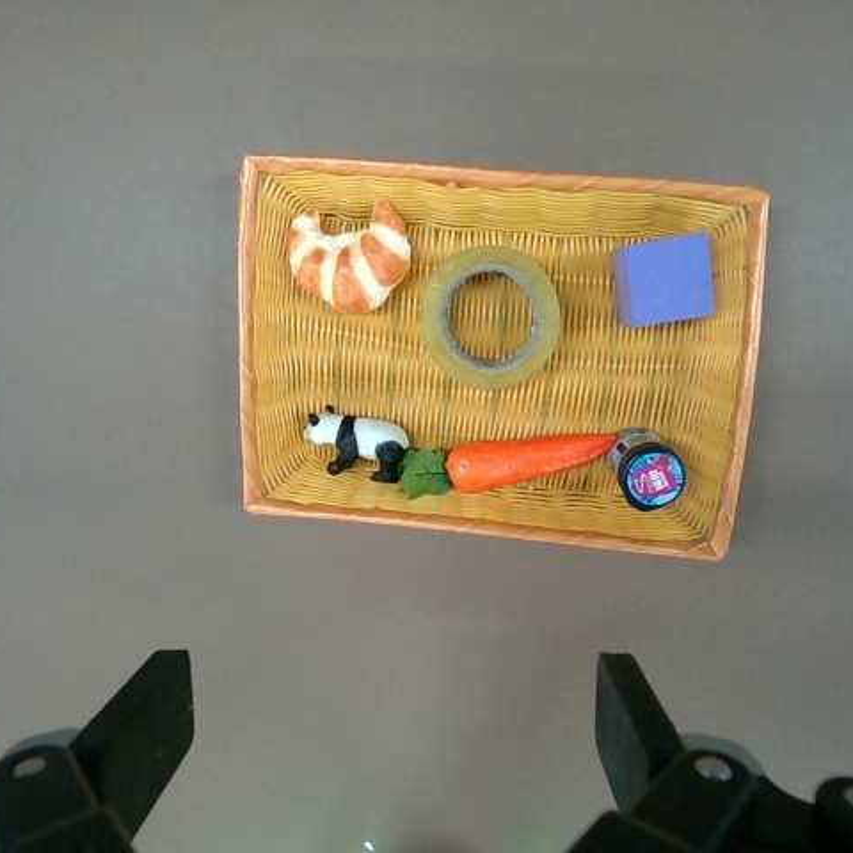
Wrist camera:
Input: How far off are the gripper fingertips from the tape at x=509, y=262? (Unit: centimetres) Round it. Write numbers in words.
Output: Forty-two centimetres.
